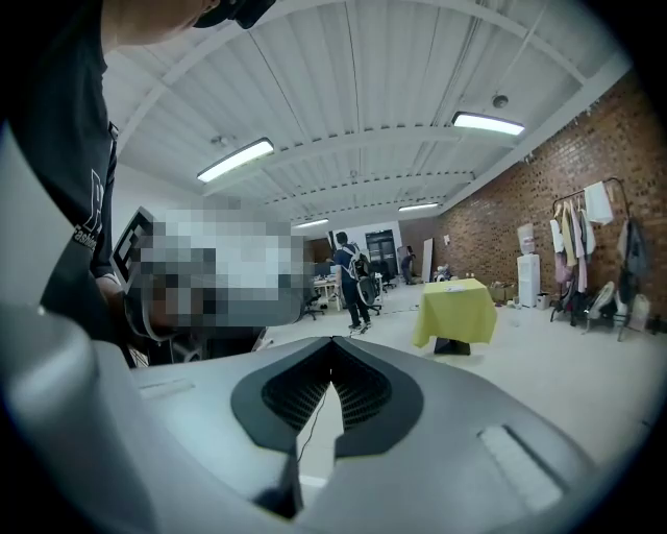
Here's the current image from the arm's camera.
Depth of the point at (408, 171) from the viewer?
Answer:
9.7 feet
What is the direct line distance between the point at (373, 243) and the point at (408, 171)?
Answer:
13.0 feet
does the point at (323, 152) sit further than 10 feet away from the lens
Reply YES or NO.
Answer:
NO
